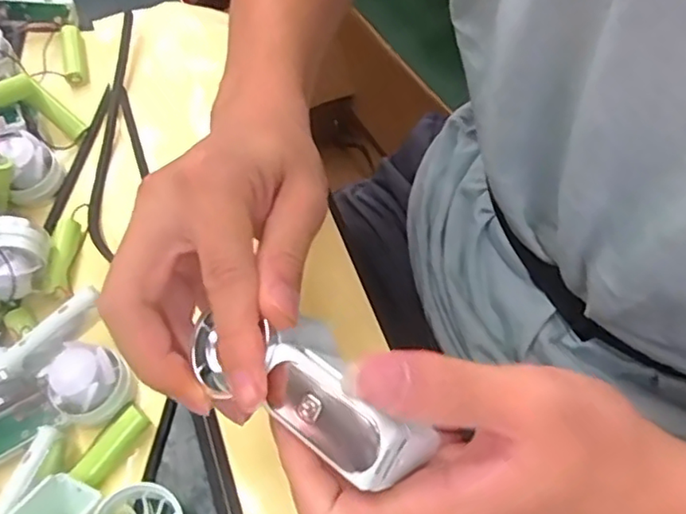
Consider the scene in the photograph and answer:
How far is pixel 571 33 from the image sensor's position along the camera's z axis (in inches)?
11.14

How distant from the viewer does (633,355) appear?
413 mm

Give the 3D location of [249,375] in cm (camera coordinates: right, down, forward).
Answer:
(-3.3, 4.2, 21.5)

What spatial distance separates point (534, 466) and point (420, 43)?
1.388 meters

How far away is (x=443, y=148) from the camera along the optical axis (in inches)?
20.07

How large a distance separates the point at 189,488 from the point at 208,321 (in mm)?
118

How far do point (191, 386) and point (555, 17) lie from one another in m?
0.225

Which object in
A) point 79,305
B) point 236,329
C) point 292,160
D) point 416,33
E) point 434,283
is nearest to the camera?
point 236,329

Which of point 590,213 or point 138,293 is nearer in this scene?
point 138,293

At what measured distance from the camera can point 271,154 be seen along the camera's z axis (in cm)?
25.4

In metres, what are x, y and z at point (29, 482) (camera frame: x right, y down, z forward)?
(-0.149, 0.107, 0.291)

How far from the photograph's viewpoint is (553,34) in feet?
0.939

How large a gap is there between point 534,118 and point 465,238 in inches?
5.72

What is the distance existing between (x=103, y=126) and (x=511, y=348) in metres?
0.319

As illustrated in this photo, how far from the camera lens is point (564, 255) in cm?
37.3

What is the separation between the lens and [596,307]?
360mm

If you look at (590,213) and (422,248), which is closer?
(590,213)

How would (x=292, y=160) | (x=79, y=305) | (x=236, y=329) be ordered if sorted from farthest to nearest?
(x=79, y=305)
(x=292, y=160)
(x=236, y=329)

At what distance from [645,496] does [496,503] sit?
53mm

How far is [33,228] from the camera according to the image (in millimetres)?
344

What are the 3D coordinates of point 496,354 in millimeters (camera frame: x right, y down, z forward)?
(111, 71, 447)

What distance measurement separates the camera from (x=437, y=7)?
4.738 ft
